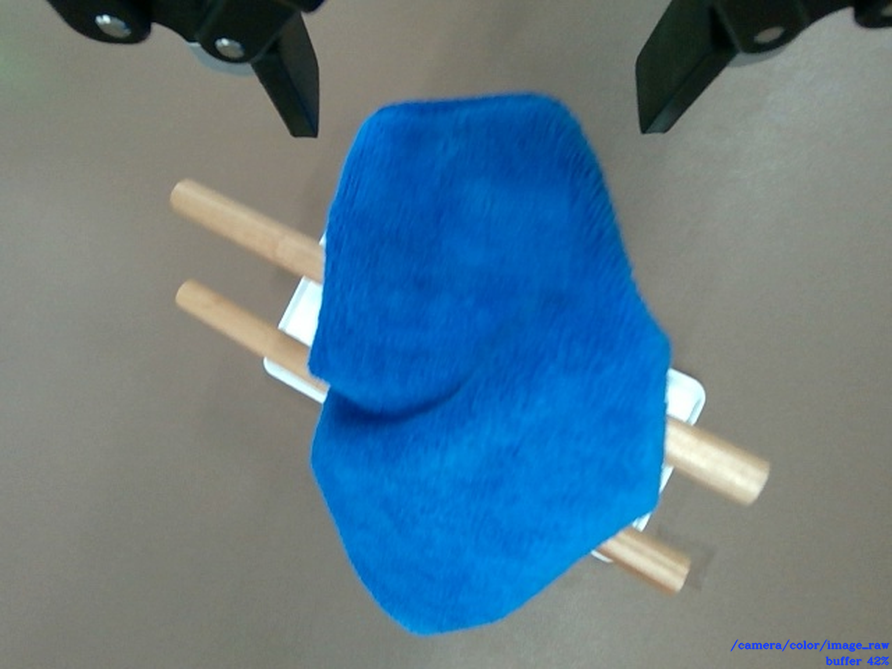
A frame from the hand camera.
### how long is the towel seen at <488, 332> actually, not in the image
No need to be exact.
Approximately 16 centimetres

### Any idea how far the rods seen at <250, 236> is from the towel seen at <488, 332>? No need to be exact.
Approximately 12 centimetres

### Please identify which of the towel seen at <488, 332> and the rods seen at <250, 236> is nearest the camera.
The towel

